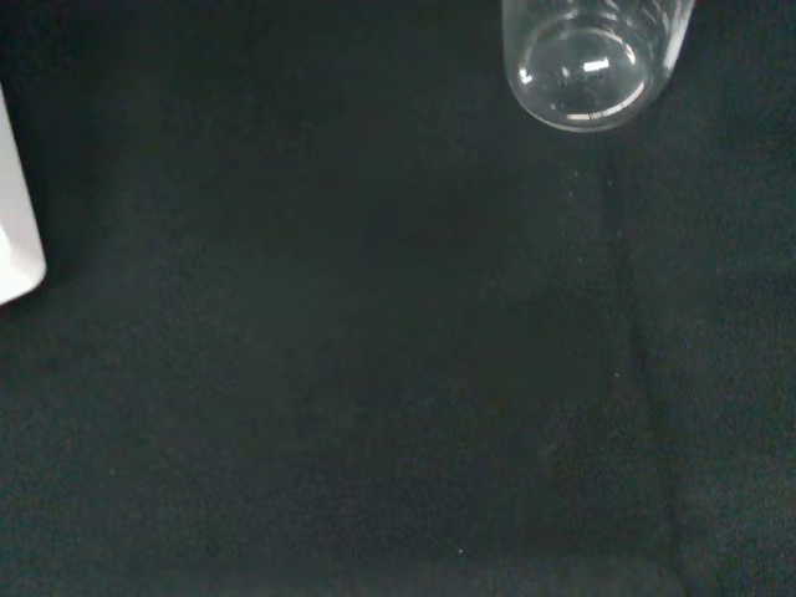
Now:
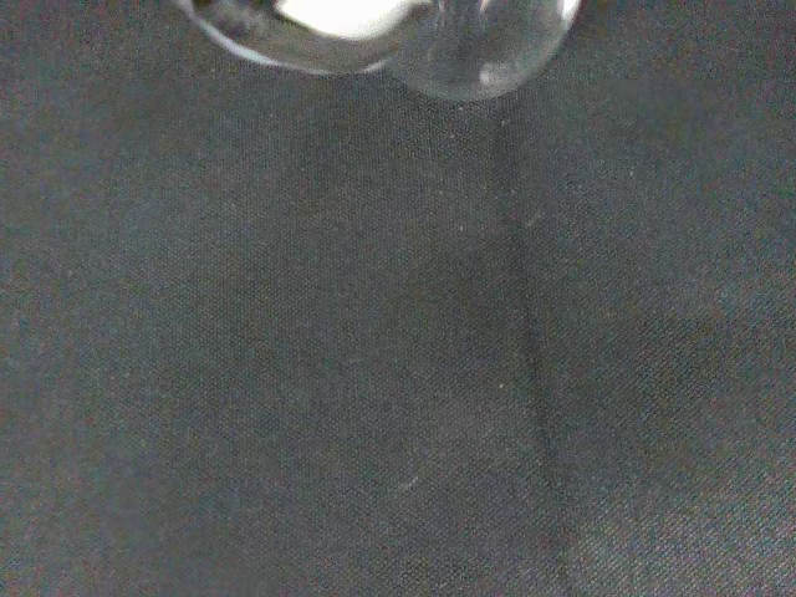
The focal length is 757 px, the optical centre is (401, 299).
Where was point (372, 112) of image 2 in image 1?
[509, 176]
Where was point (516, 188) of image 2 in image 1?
[622, 229]
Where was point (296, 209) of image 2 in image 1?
[454, 247]
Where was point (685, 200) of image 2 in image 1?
[756, 236]
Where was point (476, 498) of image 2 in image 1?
[602, 459]
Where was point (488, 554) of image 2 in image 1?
[613, 500]
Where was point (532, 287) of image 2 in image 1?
[638, 302]
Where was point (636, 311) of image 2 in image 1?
[721, 319]
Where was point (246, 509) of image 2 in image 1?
[426, 466]
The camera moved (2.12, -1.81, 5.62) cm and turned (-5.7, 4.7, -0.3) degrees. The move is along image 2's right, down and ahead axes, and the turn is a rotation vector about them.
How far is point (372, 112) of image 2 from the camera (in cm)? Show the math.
Match in image 1: (509, 176)
Lens distortion: small
With the camera's turn undone = (509, 176) rotated by (5.7, -4.7, 0.3) degrees = (449, 99)
Shift in x = 449 - 372 = 77 px
Pixels from centre = 449 - 401 = 48 px
Depth = (focal length * move right - pixels from centre * move ahead) / shift = (757 * 2.12 - 48 * 5.62) / 77 = (1604.84 - 269.76) / 77 = 1335.08 / 77 = 17.3 cm
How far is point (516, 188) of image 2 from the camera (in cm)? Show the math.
Match in image 1: (622, 229)
Lens distortion: small
With the camera's turn undone = (622, 229) rotated by (5.7, -4.7, 0.3) degrees = (559, 155)
Shift in x = 559 - 516 = 43 px
Pixels from centre = 559 - 401 = 158 px
Depth = (focal length * move right - pixels from centre * move ahead) / shift = (757 * 2.12 - 158 * 5.62) / 43 = (1604.84 - 887.96) / 43 = 716.88 / 43 = 16.7 cm
